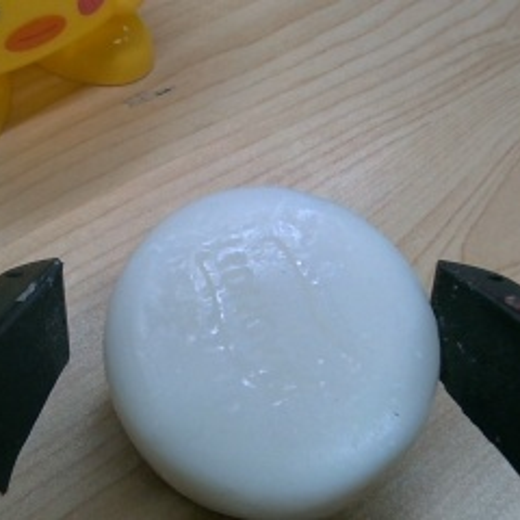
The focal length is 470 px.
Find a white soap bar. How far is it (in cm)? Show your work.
Position in the image: (274, 330)
Edge pixels: (152, 236), (383, 467)
Apparent span = sqrt((383 - 152)**2 + (467 - 236)**2) = 327 px
True span ~ 6.0 cm
Depth = focal length * true span / apparent span = 470 * 6.0 / 327 = 8.6 cm
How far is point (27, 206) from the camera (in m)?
0.142
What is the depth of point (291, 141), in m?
0.153
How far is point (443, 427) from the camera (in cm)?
11.1
